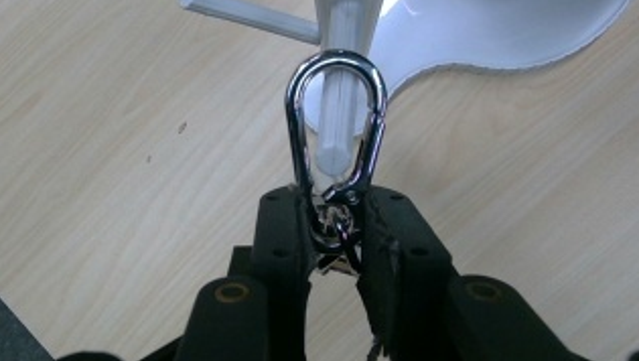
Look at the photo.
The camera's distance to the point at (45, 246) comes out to 30.9 centimeters.
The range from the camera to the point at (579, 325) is 29.8 centimeters.
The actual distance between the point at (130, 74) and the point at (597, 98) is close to 31.6 centimeters.
